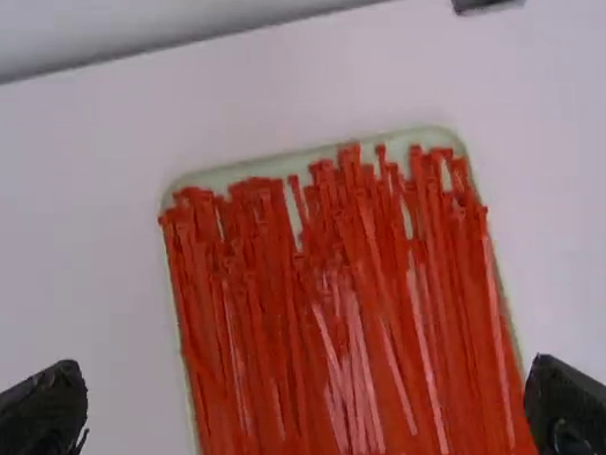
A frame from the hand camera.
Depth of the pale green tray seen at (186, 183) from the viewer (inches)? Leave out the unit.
15.1
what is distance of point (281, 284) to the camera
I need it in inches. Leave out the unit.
14.4
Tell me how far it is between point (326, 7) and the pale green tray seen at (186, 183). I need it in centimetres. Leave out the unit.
21.9
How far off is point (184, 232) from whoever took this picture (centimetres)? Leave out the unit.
36.8
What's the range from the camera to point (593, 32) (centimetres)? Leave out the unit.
39.8
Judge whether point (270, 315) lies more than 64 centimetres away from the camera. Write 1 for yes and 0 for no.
0
